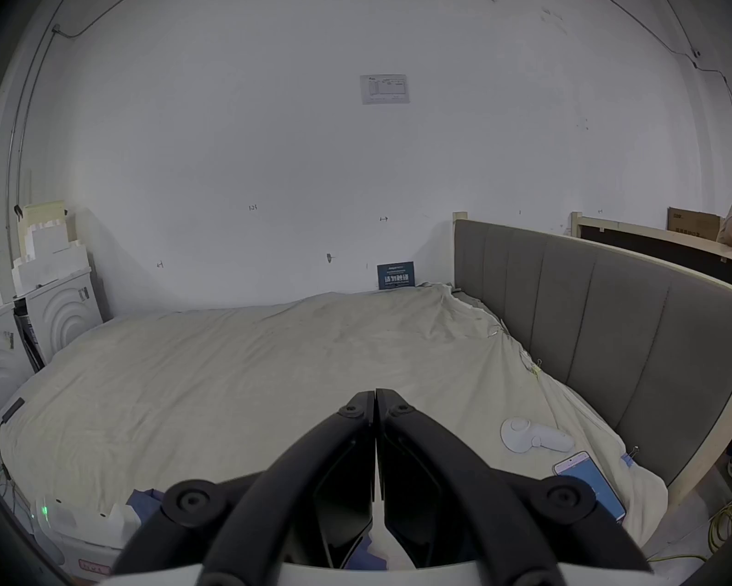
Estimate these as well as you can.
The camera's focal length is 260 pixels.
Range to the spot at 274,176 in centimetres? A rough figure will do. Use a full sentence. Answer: The depth of the spot at 274,176 is 109 cm.
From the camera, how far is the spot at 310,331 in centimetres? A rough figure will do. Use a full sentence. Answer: Looking through the camera, the spot at 310,331 is about 87 cm away.
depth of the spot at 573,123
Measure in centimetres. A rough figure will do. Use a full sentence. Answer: The estimated depth of the spot at 573,123 from the camera is 102 cm.
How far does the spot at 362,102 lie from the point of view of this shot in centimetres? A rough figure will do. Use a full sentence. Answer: From the lens, the spot at 362,102 is about 100 cm away.
